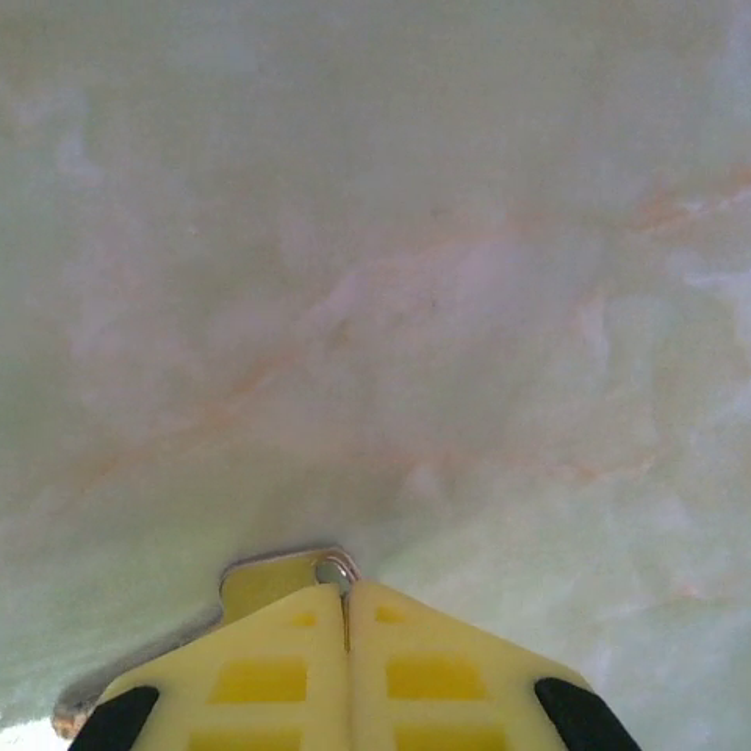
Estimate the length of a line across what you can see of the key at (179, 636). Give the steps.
Actual span ≈ 5.1 cm
Edges: (55, 703), (341, 549)
Apparent span = sqrt((341 - 55)^2 + (703 - 549)^2) = 325 px
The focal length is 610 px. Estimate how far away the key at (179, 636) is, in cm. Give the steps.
Depth = focal length * actual span / apparent span = 610 * 5.1 / 325 = 9.6 cm
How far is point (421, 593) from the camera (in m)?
0.107
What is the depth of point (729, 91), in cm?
10.2
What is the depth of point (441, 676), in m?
0.072
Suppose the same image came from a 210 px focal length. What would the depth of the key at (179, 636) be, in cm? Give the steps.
Depth = focal length * actual span / apparent span = 210 * 5.1 / 325 = 3.3 cm
